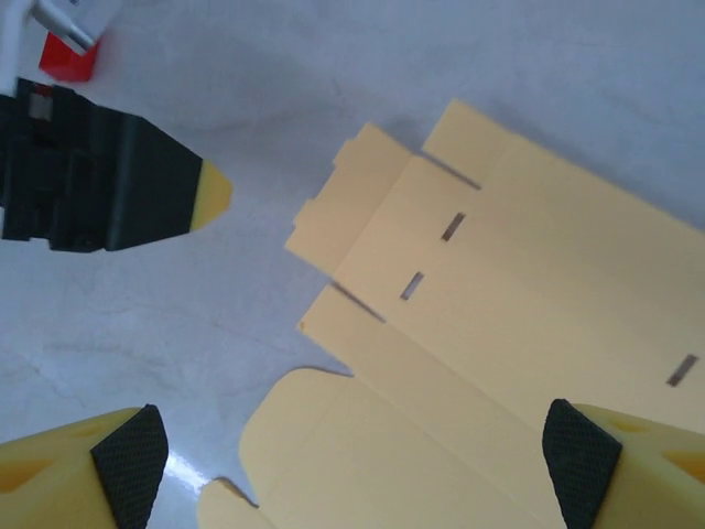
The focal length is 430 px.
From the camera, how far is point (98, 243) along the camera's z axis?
0.188m

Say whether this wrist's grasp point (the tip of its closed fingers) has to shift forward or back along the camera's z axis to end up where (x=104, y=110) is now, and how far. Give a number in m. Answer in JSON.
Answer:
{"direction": "forward", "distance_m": 0.083}

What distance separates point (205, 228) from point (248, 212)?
0.115 feet

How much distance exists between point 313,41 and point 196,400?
0.281m

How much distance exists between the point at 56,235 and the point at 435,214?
21.1cm

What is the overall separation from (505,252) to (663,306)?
0.093m

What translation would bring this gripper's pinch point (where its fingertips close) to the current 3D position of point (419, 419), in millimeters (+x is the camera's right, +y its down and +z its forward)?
(42, 58, 169)

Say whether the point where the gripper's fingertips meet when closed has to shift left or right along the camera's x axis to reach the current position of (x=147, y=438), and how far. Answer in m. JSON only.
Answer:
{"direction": "left", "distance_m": 0.042}

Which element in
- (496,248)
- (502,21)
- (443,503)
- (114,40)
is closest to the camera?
(443,503)

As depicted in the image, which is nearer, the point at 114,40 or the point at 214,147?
the point at 214,147

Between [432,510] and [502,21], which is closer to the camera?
[432,510]

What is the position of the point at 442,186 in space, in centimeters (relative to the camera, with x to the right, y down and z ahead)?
(6.4, -5.3, 29.1)

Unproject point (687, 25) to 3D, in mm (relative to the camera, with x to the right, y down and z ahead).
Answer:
(222, -157, 281)

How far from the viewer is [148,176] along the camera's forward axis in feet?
0.618

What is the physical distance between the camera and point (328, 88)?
32.5cm

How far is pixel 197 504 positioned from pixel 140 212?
7.79 inches

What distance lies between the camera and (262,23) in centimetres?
35.1

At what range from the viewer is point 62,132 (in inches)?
7.07

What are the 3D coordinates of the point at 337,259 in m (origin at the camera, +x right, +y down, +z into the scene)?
(-0.007, -0.004, 0.294)

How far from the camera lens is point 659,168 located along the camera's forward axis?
0.265 meters

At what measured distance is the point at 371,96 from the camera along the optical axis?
0.316m

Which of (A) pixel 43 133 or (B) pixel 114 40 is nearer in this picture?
(A) pixel 43 133

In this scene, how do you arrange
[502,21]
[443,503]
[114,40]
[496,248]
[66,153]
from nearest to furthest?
1. [66,153]
2. [443,503]
3. [496,248]
4. [502,21]
5. [114,40]

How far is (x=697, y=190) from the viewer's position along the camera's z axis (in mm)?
258

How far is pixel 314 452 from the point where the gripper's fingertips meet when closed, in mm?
196

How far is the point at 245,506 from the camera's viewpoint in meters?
0.271

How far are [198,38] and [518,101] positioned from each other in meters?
0.263
